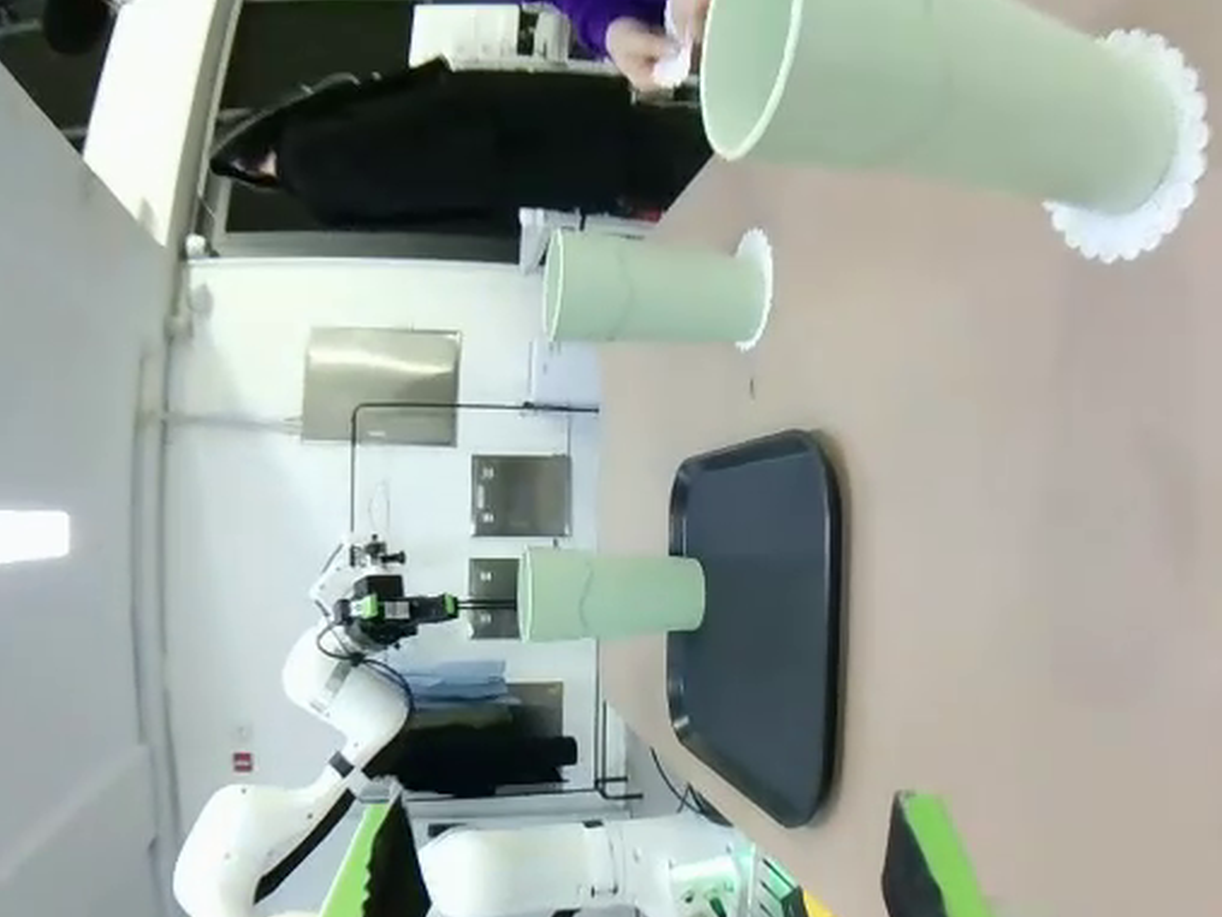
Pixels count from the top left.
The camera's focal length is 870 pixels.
- How wide does the hand have to open to take the mint-green cup located at column 573, row 590?
- About 2.8in.
- longest dimension the mint-green cup located at column 573, row 590
- About 6.4in.
